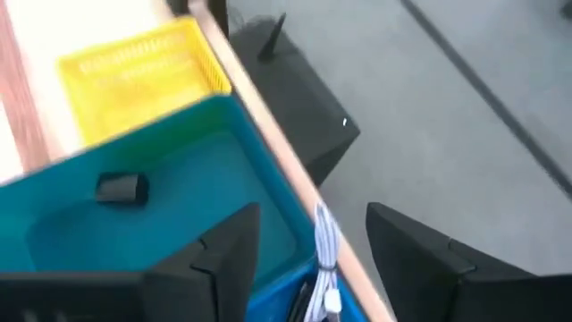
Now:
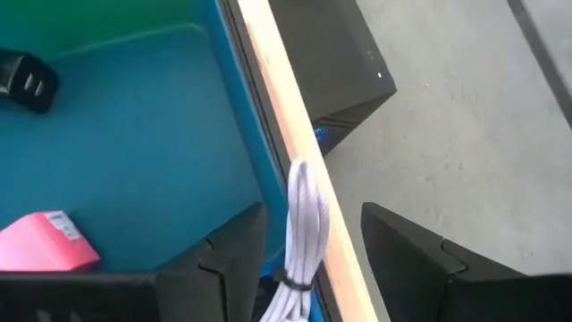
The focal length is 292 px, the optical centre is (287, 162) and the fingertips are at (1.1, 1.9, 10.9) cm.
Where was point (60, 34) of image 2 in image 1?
[149, 154]
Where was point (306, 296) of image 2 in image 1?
[333, 274]
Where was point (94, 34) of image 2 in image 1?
[167, 149]
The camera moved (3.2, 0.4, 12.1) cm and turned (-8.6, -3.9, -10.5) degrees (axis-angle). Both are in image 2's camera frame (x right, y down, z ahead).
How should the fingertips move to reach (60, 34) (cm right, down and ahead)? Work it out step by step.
In image 1: (149, 154)
Lens distortion: small
With the camera's turn undone = (149, 154) rotated by (8.6, 3.9, 10.5) degrees = (178, 87)
Shift in x = 178 − 60 = 118 px
Pixels from centre = 178 − 287 = -109 px
Depth = (focal length × move right − pixels from centre × move ahead) ÷ shift = (292 × 3.2 − (-109) × 12.1) ÷ 118 = (934.4 − (-1318.9)) ÷ 118 = 2253.3 ÷ 118 = 19.1 cm
Right of the camera ≈ -15.1 cm
Down from the camera ≈ -8.5 cm
Offset = (right, down, depth) − fingertips = (-15.1, -8.5, 19.1) − (1.1, 1.9, 10.9) = (-16.2, -10.4, 8.2) cm
Between the fingers? no
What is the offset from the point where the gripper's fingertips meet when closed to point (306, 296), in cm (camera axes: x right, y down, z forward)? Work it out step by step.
In image 1: (333, 274)
Lens distortion: small
With the camera's turn undone = (333, 274) rotated by (8.6, 3.9, 10.5) degrees = (334, 235)
Shift in y = 235 − 296 = -61 px
Pixels from centre = 235 − 162 = 73 px
Depth = (focal length × move down − pixels from centre × move ahead) ÷ shift = (292 × 0.4 − 73 × 12.1) ÷ (-61) = (116.8 − 883.3) ÷ (-61) = -766.5 ÷ (-61) = 12.6 cm
Right of the camera = (x − centre x) × depth ÷ focal length = (306 − 287) × 12.6 ÷ 292 = 0.8 cm
Down from the camera = (y − centre y) × depth ÷ focal length = (296 − 162) × 12.6 ÷ 292 = 5.8 cm
Offset = (right, down, depth) − fingertips = (0.8, 5.8, 12.6) − (1.1, 1.9, 10.9) = (-0.3, 3.9, 1.7) cm
Between the fingers? no
